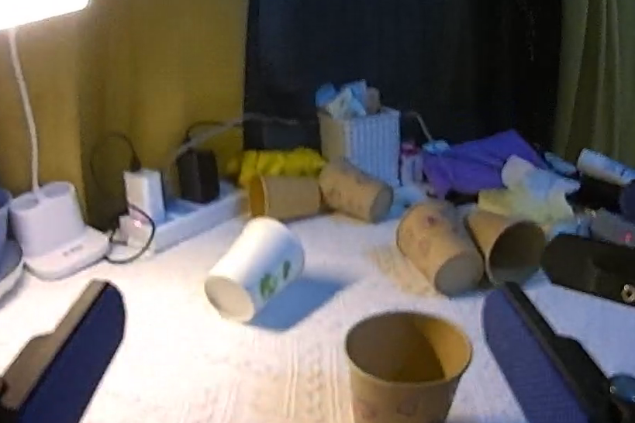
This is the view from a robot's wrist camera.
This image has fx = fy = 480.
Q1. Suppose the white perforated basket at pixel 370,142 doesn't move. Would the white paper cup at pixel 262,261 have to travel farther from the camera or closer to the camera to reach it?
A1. farther

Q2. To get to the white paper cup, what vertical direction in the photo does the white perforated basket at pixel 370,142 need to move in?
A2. down

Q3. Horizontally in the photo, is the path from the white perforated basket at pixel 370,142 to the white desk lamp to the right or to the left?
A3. left

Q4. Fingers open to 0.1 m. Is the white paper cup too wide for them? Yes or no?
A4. no

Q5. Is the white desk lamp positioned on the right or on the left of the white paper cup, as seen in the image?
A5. left

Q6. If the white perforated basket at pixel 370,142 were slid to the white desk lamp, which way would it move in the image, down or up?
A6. down

